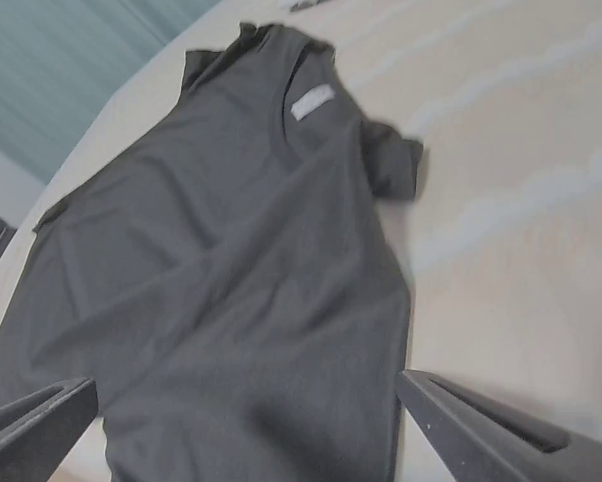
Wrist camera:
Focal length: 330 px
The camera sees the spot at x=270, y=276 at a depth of 16.1 centimeters.
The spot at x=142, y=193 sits 32.1 centimeters from the camera.
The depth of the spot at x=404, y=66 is 20.1 centimeters.
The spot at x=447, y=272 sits 11.9 centimeters from the camera.
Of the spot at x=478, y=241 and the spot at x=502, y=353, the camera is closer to the spot at x=502, y=353.
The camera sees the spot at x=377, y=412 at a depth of 10.2 centimeters.
